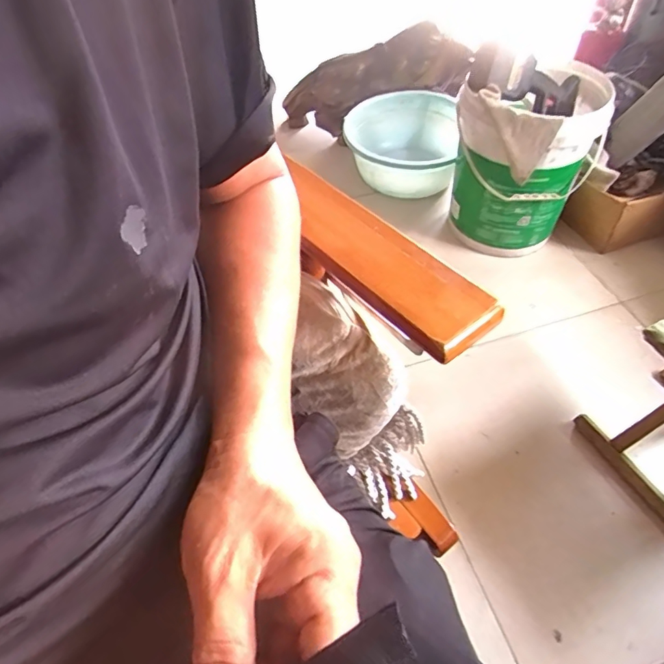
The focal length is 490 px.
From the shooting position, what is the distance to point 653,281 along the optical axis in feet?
3.906

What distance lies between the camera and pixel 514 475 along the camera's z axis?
0.870m

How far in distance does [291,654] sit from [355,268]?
26.8cm

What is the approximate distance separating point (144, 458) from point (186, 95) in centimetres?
17.2

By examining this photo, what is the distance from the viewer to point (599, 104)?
3.209ft

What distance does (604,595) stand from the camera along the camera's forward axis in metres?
0.738

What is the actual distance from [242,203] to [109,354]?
17.1 centimetres

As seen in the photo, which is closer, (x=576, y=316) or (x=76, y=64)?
(x=76, y=64)

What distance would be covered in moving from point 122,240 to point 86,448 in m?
0.091

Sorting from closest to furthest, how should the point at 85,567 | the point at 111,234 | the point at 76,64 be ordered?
1. the point at 76,64
2. the point at 111,234
3. the point at 85,567

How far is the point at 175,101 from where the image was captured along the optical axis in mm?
219

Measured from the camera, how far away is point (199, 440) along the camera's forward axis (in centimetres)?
28.0

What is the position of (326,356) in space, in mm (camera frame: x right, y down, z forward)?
(-5, 22, 447)

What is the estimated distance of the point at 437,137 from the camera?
1437 mm

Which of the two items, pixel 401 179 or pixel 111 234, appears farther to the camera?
pixel 401 179

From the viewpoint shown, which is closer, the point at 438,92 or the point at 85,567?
the point at 85,567

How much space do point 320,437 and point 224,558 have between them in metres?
0.125

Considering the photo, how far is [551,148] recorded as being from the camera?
0.962 metres

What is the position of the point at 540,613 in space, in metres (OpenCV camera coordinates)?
(0.313, 0.421, 0.730)

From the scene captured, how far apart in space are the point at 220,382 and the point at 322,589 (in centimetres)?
13.3

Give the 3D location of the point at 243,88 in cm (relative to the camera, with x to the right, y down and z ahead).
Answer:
(-5.1, -13.9, 27.8)

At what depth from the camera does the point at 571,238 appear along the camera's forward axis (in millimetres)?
1273

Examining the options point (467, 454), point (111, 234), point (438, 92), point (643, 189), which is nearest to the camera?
point (111, 234)
